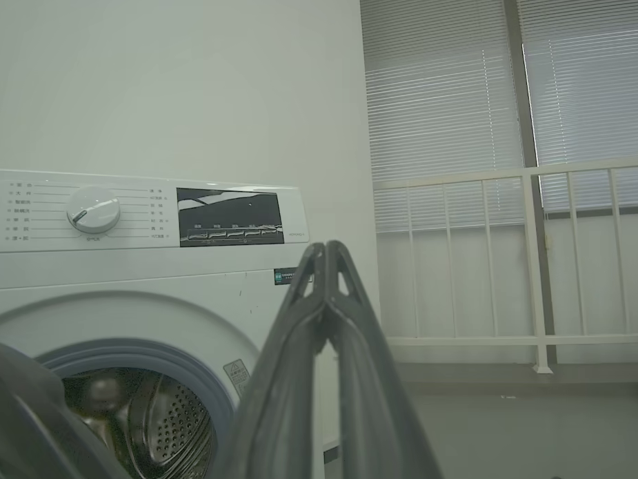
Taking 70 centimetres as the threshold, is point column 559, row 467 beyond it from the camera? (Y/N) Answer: Y.
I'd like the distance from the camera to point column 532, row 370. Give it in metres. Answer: 1.475 metres, roughly.
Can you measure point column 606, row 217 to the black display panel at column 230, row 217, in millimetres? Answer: It comes to 1541 millimetres.
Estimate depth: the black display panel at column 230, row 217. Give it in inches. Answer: Depth: 19.6 inches.
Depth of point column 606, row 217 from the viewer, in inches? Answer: The camera is 51.7 inches from point column 606, row 217.
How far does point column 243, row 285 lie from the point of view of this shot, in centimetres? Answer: It's about 49.4 centimetres away.
